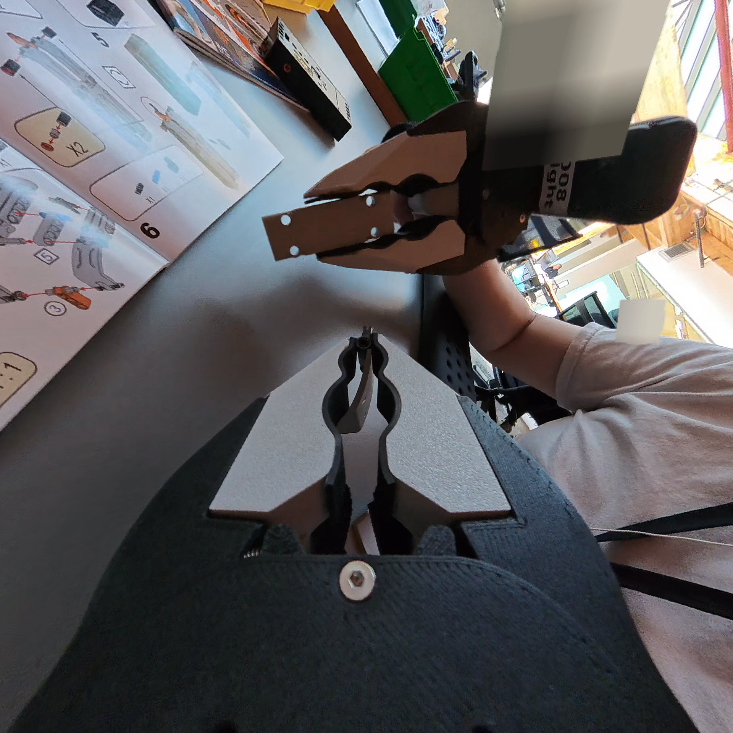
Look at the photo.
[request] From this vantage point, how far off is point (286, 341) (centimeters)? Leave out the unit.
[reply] 19.3
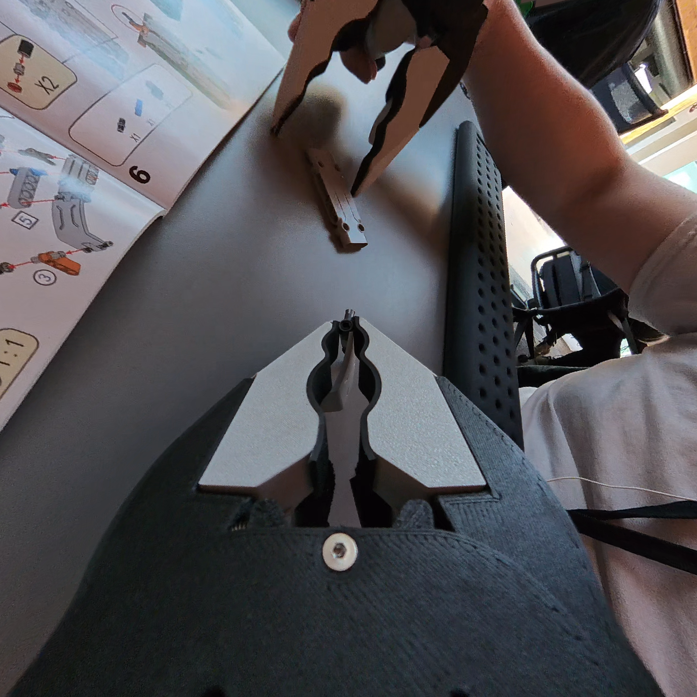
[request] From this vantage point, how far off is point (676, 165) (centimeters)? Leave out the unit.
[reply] 421.9
